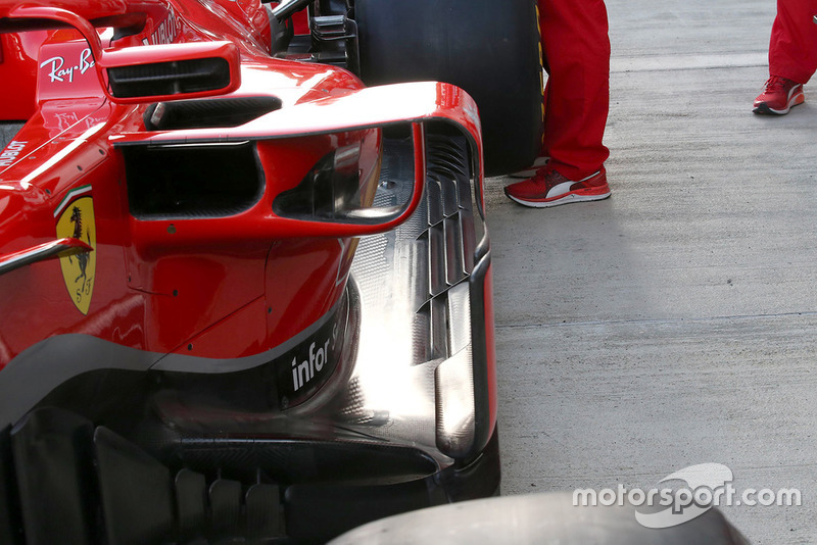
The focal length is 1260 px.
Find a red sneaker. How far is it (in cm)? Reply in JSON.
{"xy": [558, 189], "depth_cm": 314.1}
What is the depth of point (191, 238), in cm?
153.6
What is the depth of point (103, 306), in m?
1.460
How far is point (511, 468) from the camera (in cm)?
202.6
